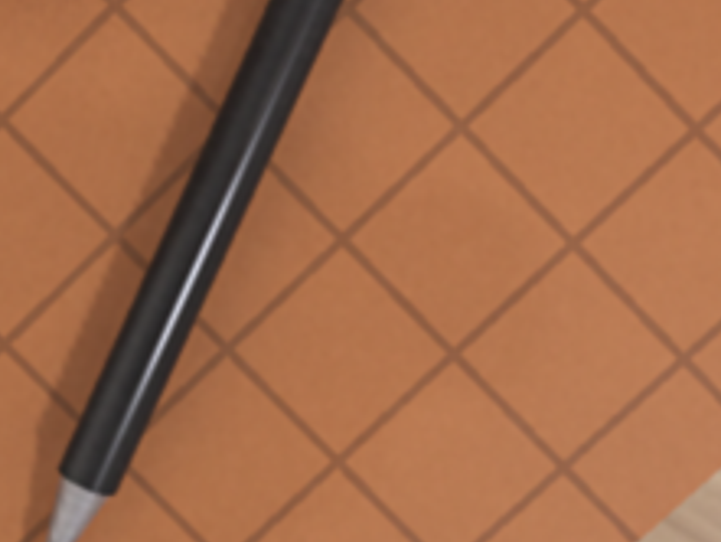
Looking through the camera, the pen seen at (256, 106) is about 21.5 cm away.
The camera sees pixel (683, 31) at a depth of 22.4 cm.
The real-world distance between the pen seen at (256, 106) and pixel (314, 8) is approximately 1.5 cm.
Measured from the camera, pixel (559, 527) is 23.4 cm away.
